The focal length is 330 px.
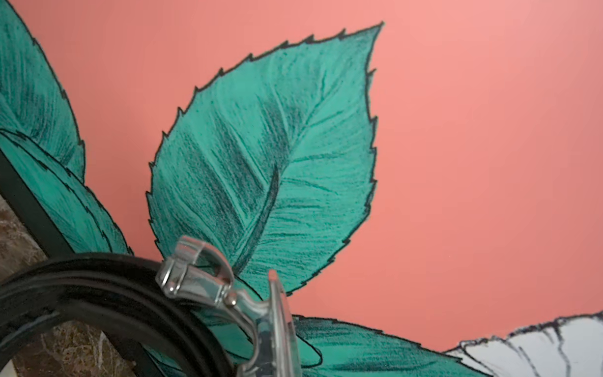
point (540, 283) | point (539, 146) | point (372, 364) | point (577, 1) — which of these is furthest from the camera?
point (372, 364)

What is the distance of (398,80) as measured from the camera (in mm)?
205

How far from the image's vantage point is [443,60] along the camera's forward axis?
0.658 ft

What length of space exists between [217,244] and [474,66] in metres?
0.19

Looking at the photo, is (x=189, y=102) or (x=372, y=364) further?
(x=372, y=364)

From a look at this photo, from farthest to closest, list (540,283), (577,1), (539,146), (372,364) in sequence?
(372,364), (540,283), (539,146), (577,1)

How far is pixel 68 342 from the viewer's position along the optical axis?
0.690 ft

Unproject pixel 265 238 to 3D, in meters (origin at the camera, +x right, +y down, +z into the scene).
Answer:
(-0.028, 0.035, 0.242)

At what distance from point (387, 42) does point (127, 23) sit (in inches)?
6.31

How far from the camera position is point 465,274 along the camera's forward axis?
0.24 meters

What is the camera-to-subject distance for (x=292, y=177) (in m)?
0.23

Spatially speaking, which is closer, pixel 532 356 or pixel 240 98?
pixel 240 98

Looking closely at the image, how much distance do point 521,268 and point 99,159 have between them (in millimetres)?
301

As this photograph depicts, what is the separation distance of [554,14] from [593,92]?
0.04 meters

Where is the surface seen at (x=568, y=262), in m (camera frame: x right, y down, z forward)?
(0.159, 0.044, 0.228)

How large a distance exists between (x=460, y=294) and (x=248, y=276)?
5.84 inches

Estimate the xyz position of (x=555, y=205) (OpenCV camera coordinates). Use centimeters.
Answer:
(14.4, 1.1, 21.8)

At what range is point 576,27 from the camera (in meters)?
0.19

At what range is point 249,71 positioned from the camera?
0.21 metres

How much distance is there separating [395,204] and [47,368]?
0.26 m

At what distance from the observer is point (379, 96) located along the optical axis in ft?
0.69

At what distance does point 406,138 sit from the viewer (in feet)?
0.70
